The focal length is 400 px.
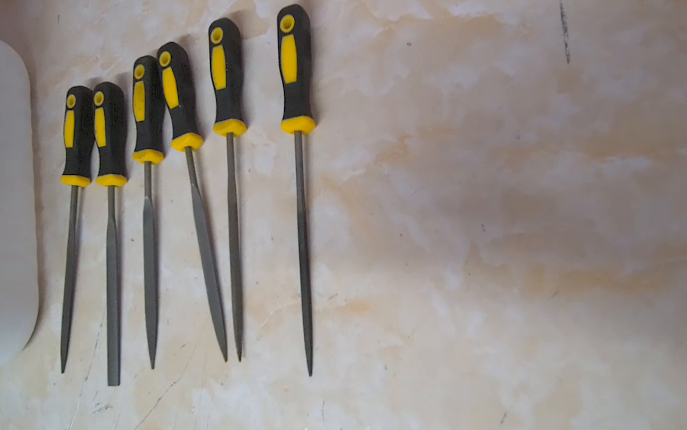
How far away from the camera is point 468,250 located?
179mm

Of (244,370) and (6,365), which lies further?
(6,365)

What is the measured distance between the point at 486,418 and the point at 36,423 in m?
0.287

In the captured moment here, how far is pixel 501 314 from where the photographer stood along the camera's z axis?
6.73 inches

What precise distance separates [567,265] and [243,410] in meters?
0.169

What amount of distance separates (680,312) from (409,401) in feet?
0.358

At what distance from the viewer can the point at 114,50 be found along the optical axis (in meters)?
0.276

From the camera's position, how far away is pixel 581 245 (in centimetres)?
16.5

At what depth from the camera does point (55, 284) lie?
0.265 meters

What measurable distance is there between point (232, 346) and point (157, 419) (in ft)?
0.215

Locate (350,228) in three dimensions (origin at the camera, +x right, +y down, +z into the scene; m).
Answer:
(0.004, 0.007, 0.199)

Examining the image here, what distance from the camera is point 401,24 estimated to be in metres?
0.206

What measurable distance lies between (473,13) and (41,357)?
1.079ft

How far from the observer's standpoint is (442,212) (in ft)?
0.609

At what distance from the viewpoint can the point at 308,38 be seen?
0.213 metres

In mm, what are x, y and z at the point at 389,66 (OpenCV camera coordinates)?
(23, -69, 205)

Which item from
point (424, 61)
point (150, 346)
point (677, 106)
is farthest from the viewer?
point (150, 346)

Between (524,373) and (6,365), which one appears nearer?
(524,373)

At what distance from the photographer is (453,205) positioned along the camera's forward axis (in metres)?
0.185

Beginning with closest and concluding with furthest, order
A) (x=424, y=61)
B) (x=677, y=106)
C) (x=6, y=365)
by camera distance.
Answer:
(x=677, y=106) < (x=424, y=61) < (x=6, y=365)

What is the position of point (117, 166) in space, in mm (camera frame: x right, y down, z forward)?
(-143, -28, 249)

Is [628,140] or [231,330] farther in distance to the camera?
[231,330]

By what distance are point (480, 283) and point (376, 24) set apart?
5.16 inches
